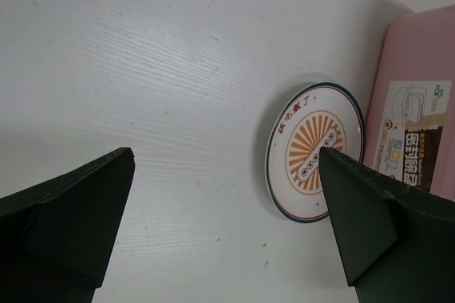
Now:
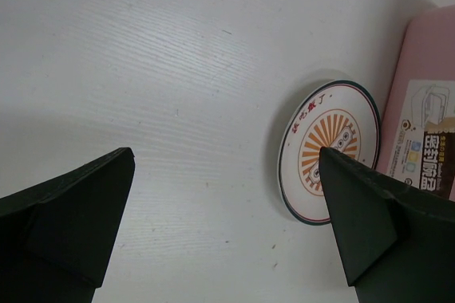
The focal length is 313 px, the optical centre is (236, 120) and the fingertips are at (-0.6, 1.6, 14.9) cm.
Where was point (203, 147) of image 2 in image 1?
[193, 147]
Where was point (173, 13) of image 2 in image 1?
[162, 21]
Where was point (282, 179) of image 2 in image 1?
[271, 178]
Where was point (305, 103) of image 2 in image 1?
[290, 104]
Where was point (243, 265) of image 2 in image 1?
[234, 263]
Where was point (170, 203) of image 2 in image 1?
[162, 202]
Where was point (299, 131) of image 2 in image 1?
[285, 132]
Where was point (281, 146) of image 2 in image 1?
[268, 146]
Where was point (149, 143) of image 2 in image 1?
[141, 143]
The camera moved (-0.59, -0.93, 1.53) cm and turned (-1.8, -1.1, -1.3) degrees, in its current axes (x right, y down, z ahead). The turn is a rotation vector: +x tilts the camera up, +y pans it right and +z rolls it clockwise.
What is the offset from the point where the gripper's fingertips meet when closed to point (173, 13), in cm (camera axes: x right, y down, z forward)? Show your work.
Match in image 1: (162, 21)
Lens distortion: small
Corrected for the turn = (162, 21) rotated by (1.8, 1.1, 1.3) degrees = (170, 9)
Disparity in y = 9 - 13 = -4 px, too small to triangulate
Estimated depth ≈ 26.0 cm
Right of the camera = (x - centre x) × depth / focal length = (173 - 236) × 26.0 / 313 = -5.2 cm
Down from the camera = (y - centre y) × depth / focal length = (13 - 120) × 26.0 / 313 = -8.9 cm
From the fingertips = (right, down, depth) - fingertips = (-5.2, -8.9, 26.0) - (-0.6, 1.6, 14.9) = (-4.6, -10.5, 11.1) cm
Is that point where the fingertips would close? no
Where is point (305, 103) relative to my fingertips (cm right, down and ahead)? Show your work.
Match in image 1: (290, 104)
Lens distortion: small
Corrected for the turn = (290, 104) rotated by (1.8, 1.1, 1.3) degrees = (297, 95)
Disparity in x = 297 - 305 = -8 px, too small to triangulate
Estimated depth ≈ 33.6 cm
Right of the camera = (x - centre x) × depth / focal length = (305 - 236) × 33.6 / 313 = 7.4 cm
Down from the camera = (y - centre y) × depth / focal length = (103 - 120) × 33.6 / 313 = -1.8 cm
From the fingertips = (right, down, depth) - fingertips = (7.4, -1.8, 33.6) - (-0.6, 1.6, 14.9) = (8.0, -3.4, 18.7) cm
Is that point where the fingertips would close? no
